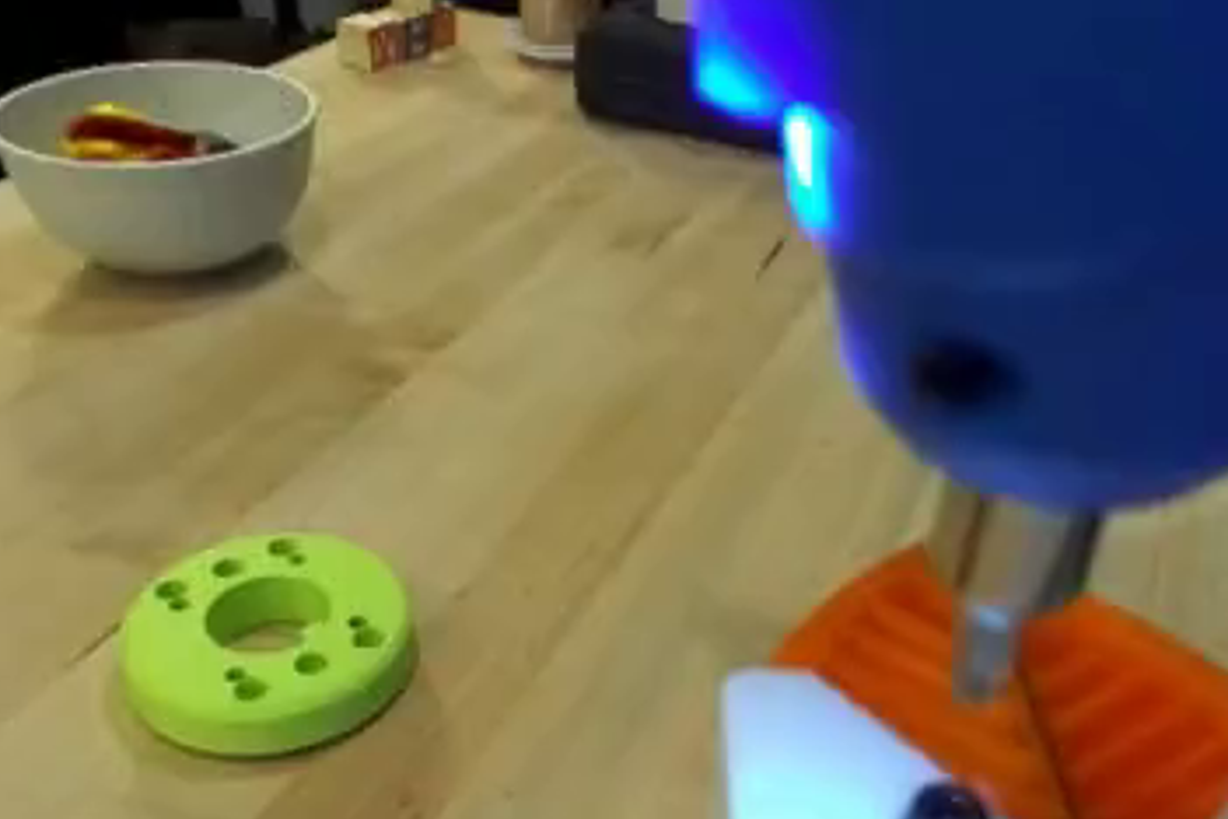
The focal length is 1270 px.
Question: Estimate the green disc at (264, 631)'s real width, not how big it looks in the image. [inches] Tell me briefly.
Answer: The green disc at (264, 631) measures 3.3 inches across.

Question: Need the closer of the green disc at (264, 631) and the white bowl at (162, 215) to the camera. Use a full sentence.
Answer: Depth-wise, of the green disc at (264, 631) and the white bowl at (162, 215), the nearer is the green disc.

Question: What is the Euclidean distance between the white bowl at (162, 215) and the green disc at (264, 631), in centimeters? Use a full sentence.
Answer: The straight-line distance between the white bowl at (162, 215) and the green disc at (264, 631) is 25.5 centimeters.

